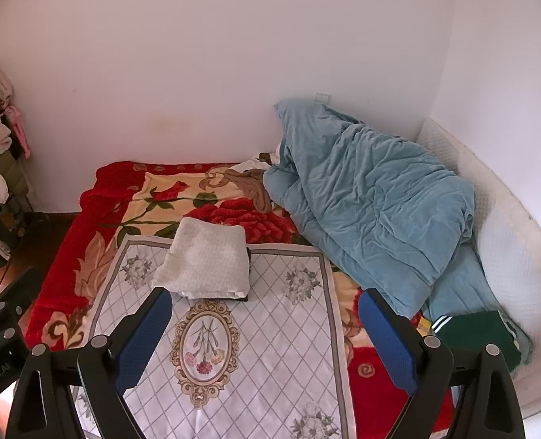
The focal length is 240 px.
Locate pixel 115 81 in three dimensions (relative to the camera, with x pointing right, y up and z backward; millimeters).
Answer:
(-823, 749, -954)

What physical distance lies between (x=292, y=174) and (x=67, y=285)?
3.566ft

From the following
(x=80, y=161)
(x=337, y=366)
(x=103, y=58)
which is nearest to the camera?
(x=337, y=366)

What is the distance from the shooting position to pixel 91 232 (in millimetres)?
891

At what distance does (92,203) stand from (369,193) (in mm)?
1307

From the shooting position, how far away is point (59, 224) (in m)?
1.470

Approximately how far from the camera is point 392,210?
82.6 centimetres

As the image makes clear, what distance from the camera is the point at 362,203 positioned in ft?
2.914

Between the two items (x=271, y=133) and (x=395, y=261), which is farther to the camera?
(x=271, y=133)

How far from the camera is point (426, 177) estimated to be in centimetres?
77.0

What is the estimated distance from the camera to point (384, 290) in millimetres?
768

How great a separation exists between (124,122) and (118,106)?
10.9 centimetres

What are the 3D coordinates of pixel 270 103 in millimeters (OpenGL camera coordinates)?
(3, 601, -1165)

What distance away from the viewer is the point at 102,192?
3.552 feet

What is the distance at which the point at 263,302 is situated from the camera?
77.1cm

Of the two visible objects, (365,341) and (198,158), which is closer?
(365,341)

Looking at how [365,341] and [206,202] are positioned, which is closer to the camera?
[365,341]

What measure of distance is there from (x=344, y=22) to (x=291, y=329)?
1348 mm

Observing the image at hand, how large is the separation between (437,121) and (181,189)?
1520 millimetres

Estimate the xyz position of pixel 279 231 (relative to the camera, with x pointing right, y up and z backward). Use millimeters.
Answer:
(35, -51, -1011)

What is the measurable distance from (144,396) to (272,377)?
1.232 feet

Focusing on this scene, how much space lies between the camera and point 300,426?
0.469 metres

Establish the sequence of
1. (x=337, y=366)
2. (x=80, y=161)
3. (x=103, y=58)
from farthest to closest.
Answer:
(x=80, y=161) > (x=103, y=58) > (x=337, y=366)
